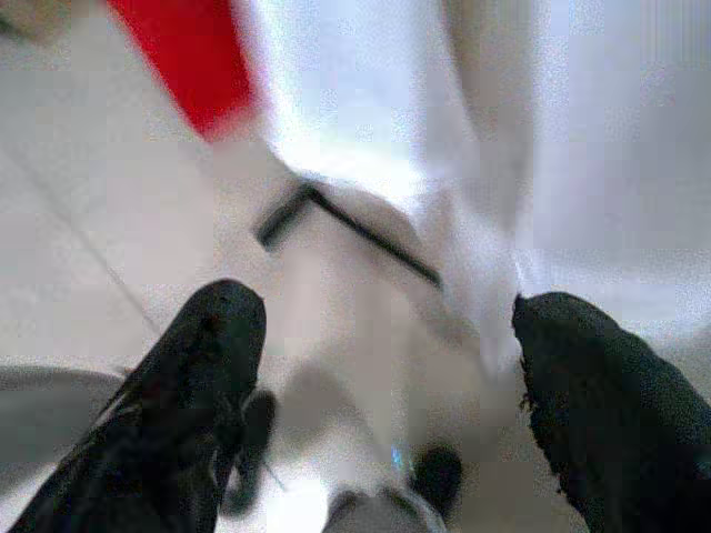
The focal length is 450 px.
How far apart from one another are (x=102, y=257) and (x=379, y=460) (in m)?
0.66

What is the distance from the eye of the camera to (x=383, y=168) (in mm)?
201

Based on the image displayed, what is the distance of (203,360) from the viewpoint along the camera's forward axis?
0.07 meters

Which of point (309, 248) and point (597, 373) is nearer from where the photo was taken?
point (597, 373)

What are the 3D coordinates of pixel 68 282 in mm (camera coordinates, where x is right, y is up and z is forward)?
(-563, -42, 897)

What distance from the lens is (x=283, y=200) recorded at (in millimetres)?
845

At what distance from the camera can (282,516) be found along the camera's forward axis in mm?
666

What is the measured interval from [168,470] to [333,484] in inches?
26.59

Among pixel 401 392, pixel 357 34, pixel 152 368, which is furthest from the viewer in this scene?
pixel 401 392

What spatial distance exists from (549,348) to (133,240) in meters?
0.94

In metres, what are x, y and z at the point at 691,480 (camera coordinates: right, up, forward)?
(0.043, -0.028, 0.057)

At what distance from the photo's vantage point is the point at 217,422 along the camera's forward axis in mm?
70

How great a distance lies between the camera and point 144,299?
84.6cm

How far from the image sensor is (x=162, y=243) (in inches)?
34.66

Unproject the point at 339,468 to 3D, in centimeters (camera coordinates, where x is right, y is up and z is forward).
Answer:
(-1.9, -30.8, 67.2)

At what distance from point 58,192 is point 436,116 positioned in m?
1.06

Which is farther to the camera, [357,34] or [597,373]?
[357,34]

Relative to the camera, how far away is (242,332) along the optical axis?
8.6 centimetres

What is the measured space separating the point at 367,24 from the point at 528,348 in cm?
11.2

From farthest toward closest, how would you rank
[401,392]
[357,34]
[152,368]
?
[401,392] → [357,34] → [152,368]

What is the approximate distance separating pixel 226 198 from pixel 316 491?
548 millimetres

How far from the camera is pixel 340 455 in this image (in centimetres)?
67.9
